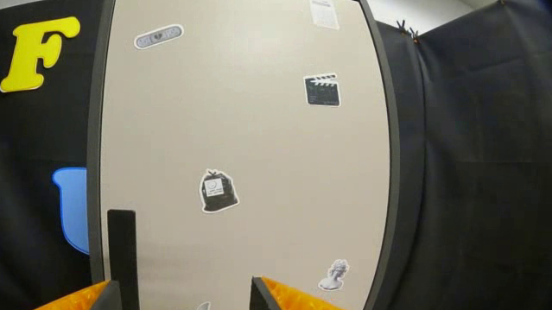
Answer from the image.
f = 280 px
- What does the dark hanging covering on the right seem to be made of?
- Black fabric or thin sheeting
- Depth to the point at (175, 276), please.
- The point at (175, 276) sits about 0.28m away.
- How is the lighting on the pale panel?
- The panel is lit fairly evenly, with no harsh shadows across it.
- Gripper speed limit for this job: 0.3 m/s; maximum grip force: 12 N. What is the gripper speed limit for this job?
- The gripper speed limit is 0.3 m/s.
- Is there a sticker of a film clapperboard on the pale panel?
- Yes, a clapperboard sticker is on the upper right part of the panel.
